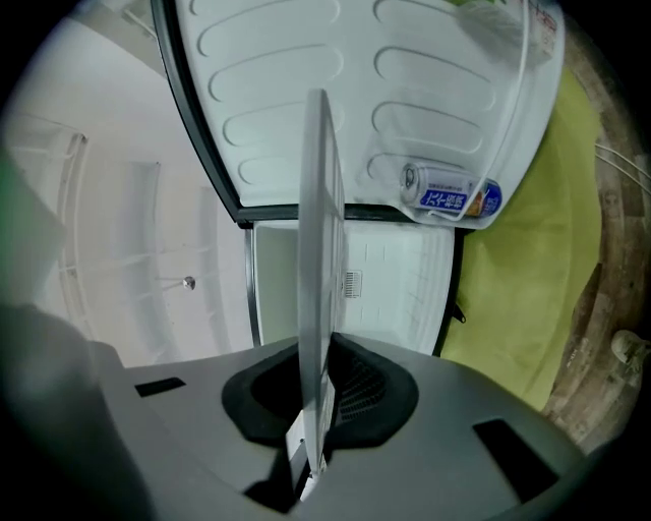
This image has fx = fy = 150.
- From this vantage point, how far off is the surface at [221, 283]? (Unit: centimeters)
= 272.2
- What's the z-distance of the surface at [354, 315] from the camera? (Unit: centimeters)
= 51.9
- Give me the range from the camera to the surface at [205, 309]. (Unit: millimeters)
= 2411
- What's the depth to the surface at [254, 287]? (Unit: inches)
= 12.5
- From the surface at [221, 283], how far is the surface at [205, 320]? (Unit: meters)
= 0.783
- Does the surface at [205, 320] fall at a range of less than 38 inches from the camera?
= no
